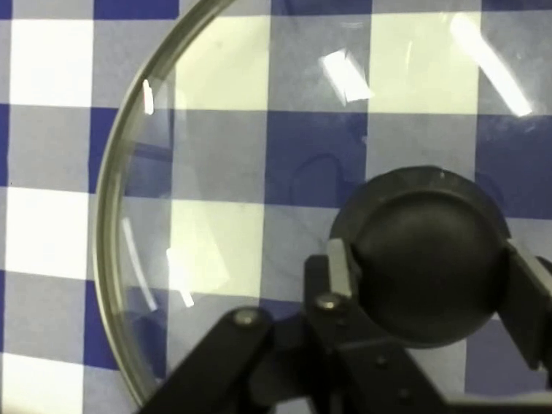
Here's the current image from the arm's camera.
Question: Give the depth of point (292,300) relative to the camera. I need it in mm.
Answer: I'd estimate 229 millimeters.

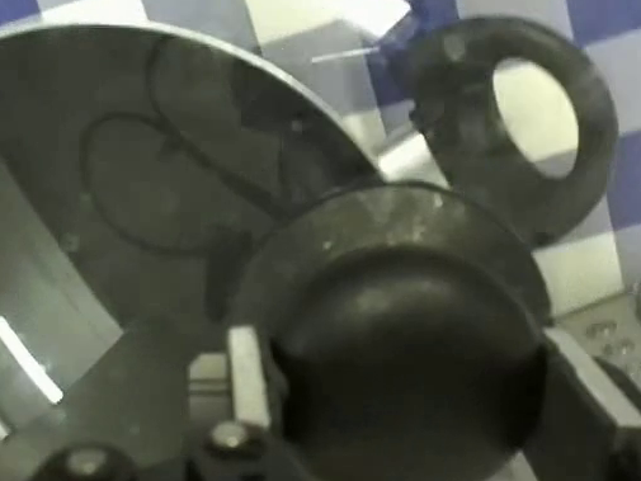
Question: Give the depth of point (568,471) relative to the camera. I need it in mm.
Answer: I'd estimate 151 millimeters.

